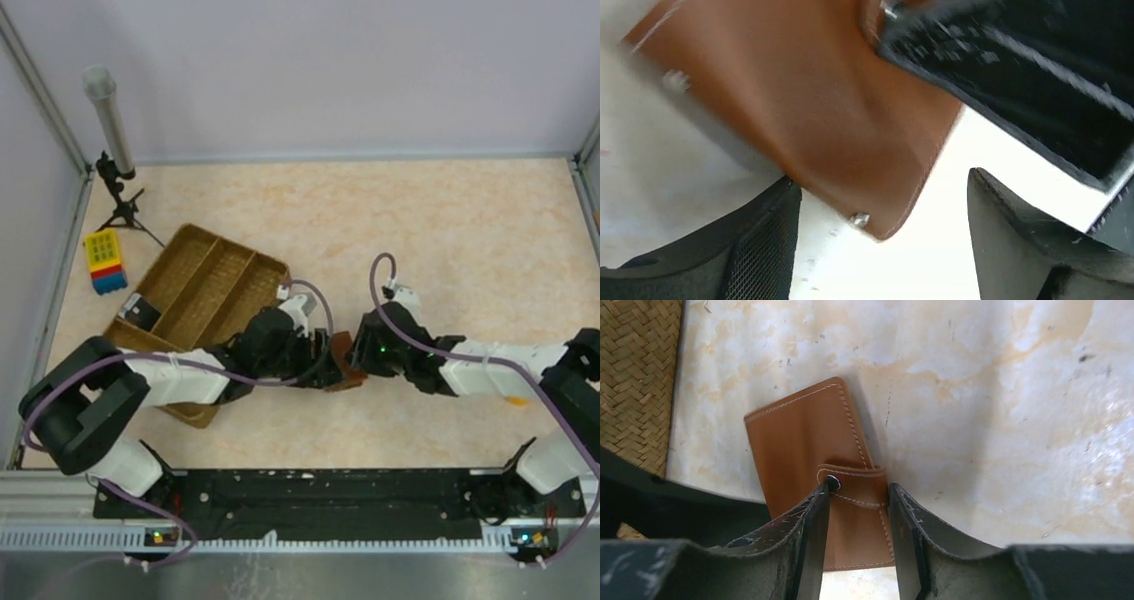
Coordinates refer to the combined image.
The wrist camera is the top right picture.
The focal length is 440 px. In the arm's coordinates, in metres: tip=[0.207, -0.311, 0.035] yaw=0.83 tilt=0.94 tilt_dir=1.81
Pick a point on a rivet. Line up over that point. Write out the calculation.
Rivet: pixel (860, 221)
Spot straight below the gripper: (876, 176)
Gap right in the picture ≈ -0.006 m
Gap up in the picture ≈ -0.017 m
Picture right, in the arm's axes = (cos(yaw), sin(yaw)) = (cos(0.83), sin(0.83)) = (0.675, 0.738)
Picture up, in the arm's axes = (-sin(yaw), cos(yaw)) = (-0.738, 0.675)
Move = gap right × picture right + gap up × picture up = -0.006 × (0.675, 0.738) + (-0.017) × (-0.738, 0.675) = (0.008, -0.016) m
Goal = tip + move = (0.207, -0.311) + (0.008, -0.016) = (0.215, -0.327) m
Distance to move = √(0.008² + (-0.016)²) = 0.018 m
Lined up before the move (within 0.02 m)? 0.018 < 0.02, so yes
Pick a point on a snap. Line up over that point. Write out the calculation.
Snap: pixel (888, 6)
Spot straight below the gripper: (876, 176)
Gap right in the picture ≈ 0.000 m
Gap up in the picture ≈ 0.057 m
Picture right, in the arm's axes = (cos(yaw), sin(yaw)) = (cos(0.83), sin(0.83)) = (0.675, 0.738)
Picture up, in the arm's axes = (-sin(yaw), cos(yaw)) = (-0.738, 0.675)
Move = gap right × picture right + gap up × picture up = 0.000 × (0.675, 0.738) + 0.057 × (-0.738, 0.675) = (-0.042, 0.038) m
Goal = tip + move = (0.207, -0.311) + (-0.042, 0.038) = (0.165, -0.273) m
Distance to move = √((-0.042)² + 0.038²) = 0.057 m
Lined up before the move (within 0.02 m)? 0.057 ≥ 0.02, so no
